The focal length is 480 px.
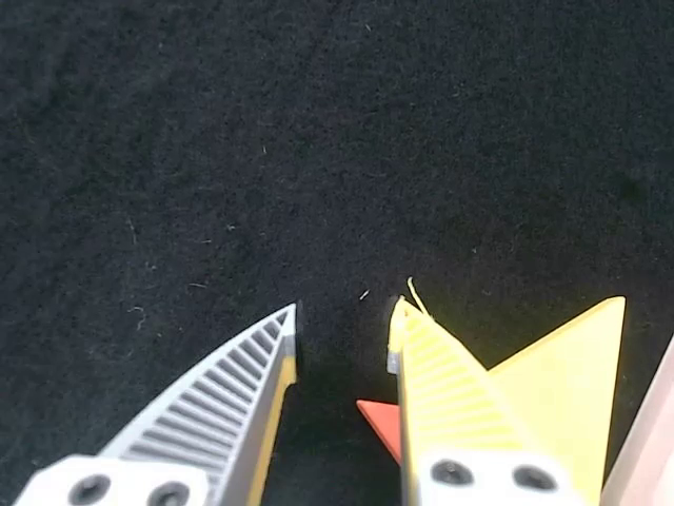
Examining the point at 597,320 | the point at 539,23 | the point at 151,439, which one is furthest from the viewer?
the point at 539,23

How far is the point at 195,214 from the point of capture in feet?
0.478

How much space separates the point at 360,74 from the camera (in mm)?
162

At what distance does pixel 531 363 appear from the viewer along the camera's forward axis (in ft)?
0.454

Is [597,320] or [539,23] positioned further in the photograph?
[539,23]

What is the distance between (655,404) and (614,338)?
32mm

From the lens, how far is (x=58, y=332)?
5.33 inches

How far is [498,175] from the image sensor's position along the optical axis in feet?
0.539

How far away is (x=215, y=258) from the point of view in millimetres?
145

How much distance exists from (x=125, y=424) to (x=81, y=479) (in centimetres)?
6.9

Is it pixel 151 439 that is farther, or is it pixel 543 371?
pixel 543 371

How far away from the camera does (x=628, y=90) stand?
0.178m

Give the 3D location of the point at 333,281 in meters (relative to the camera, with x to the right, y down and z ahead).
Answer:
(0.002, 0.011, 0.150)

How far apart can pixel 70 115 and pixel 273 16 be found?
0.072m

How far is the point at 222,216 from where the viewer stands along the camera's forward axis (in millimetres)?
147

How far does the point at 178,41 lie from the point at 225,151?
0.127 feet

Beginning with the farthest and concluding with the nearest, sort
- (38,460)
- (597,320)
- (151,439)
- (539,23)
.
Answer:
(539,23) → (597,320) → (38,460) → (151,439)

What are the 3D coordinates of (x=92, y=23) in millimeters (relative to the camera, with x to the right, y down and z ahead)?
(-73, -69, 150)

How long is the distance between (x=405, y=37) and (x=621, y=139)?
0.086 m

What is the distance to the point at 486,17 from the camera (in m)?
0.173

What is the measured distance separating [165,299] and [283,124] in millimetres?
66

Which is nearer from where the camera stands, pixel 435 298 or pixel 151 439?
pixel 151 439

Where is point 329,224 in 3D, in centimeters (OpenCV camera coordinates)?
(0.1, -0.7, 15.3)
